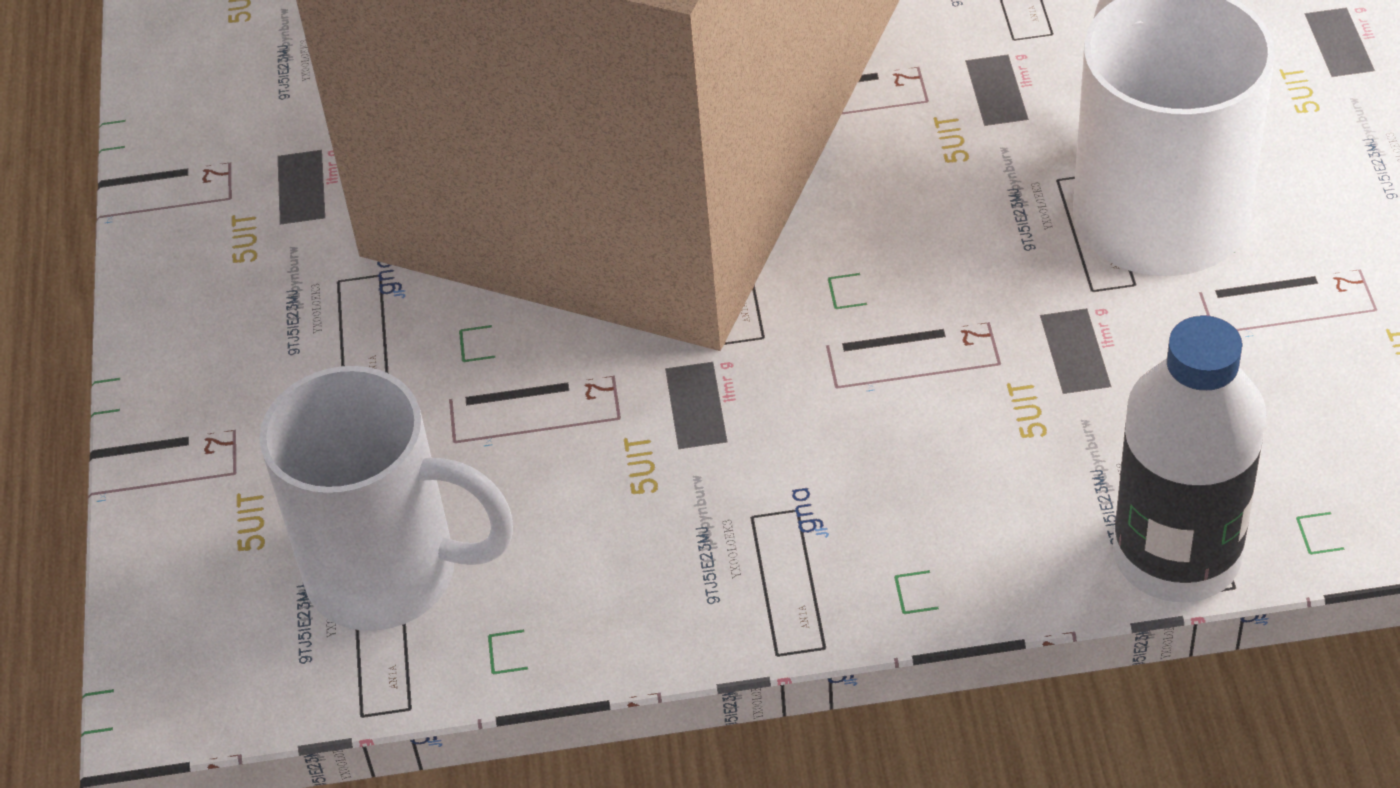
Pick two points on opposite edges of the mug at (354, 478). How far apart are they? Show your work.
Actual size ≈ 12.0 cm
Endpoints: (287, 389), (441, 594)
Size in the image = √((441 − 287)² + (594 − 389)²) = 256 px
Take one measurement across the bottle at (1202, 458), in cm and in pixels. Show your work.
Actual size ≈ 5.7 cm
Endpoints: (1122, 450), (1257, 465)
Size in the image = √((1257 − 1122)² + (465 − 450)²) = 136 px
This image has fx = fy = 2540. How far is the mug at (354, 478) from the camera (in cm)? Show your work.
Distance from the camera = focal length × actual size ÷ size in the image = 2540 × 12.0 ÷ 256 = 119.1 cm
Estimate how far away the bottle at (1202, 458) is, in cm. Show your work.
Distance from the camera = focal length × actual size ÷ size in the image = 2540 × 5.7 ÷ 136 = 106.5 cm
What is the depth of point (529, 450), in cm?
121.5
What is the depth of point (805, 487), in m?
1.190
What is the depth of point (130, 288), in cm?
130.0
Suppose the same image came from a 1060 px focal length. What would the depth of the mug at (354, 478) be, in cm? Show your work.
Distance from the camera = focal length × actual size ÷ size in the image = 1060 × 12.0 ÷ 256 = 49.7 cm
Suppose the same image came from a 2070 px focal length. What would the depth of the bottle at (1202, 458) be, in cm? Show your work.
Distance from the camera = focal length × actual size ÷ size in the image = 2070 × 5.7 ÷ 136 = 86.8 cm
